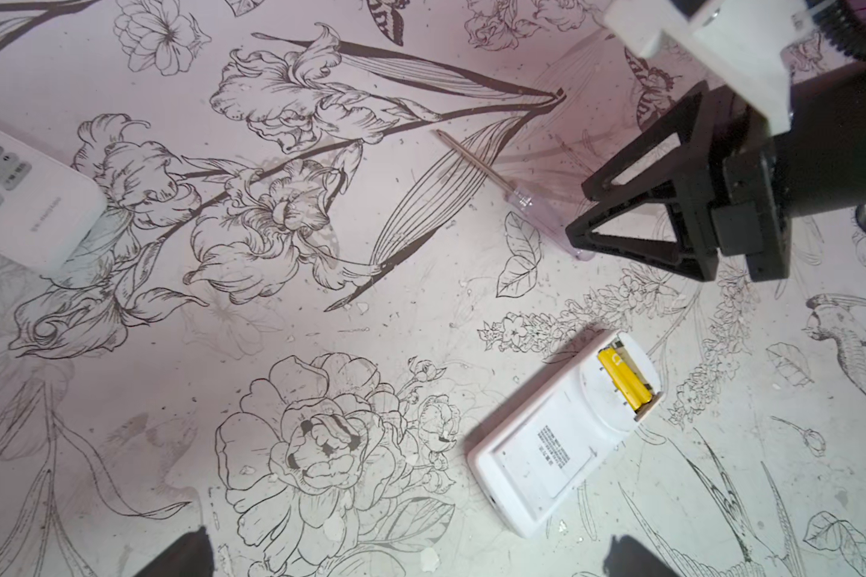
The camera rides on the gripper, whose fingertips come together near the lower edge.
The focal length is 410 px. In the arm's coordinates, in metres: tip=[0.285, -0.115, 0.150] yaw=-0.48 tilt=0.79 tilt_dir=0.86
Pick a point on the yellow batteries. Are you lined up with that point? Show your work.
Yellow batteries: at (624, 379)
Going straight down, the gripper lands at: (343, 506)
Offset right in the image ≈ 0.185 m
Offset up in the image ≈ 0.071 m
Image right, in the arm's axes = (cos(yaw), sin(yaw)) = (cos(-0.48), sin(-0.48)) = (0.887, -0.462)
Image up, in the arm's axes = (-sin(yaw), cos(yaw)) = (0.462, 0.887)
Move = offset right × image right + offset up × image up = 0.185 × (0.887, -0.462) + 0.071 × (0.462, 0.887) = (0.197, -0.022) m
Goal = tip + move = (0.285, -0.115) + (0.197, -0.022) = (0.482, -0.137) m
Length of the move = √(0.197² + (-0.022)²) = 0.198 m
Lined up (within 0.02 m)? 0.198 ≥ 0.02, so no
